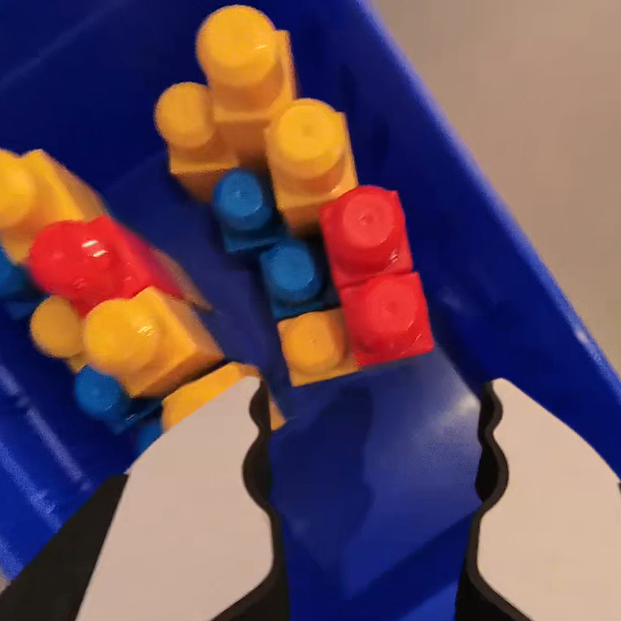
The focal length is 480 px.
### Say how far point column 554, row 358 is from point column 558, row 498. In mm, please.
Roughly 113 millimeters.

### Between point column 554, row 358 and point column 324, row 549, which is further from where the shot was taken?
Point column 324, row 549.

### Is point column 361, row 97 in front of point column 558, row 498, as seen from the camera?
No.

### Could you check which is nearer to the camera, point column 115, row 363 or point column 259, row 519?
Point column 259, row 519.

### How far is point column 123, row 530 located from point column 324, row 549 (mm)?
Roughly 202 millimeters.

